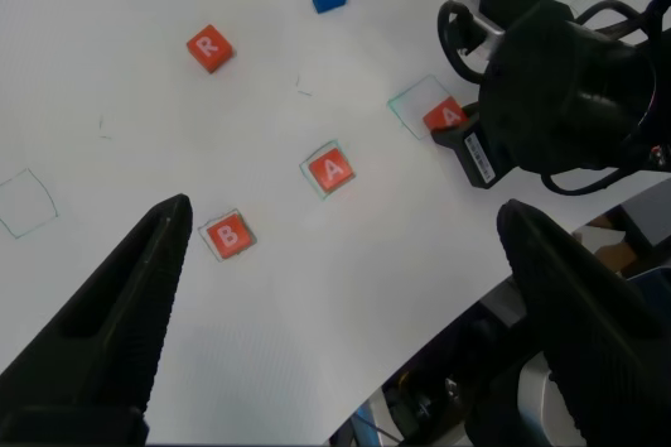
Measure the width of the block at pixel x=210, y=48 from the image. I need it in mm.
Best guess: 31 mm.

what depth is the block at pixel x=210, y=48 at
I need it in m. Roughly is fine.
It's roughly 0.37 m from the lens.

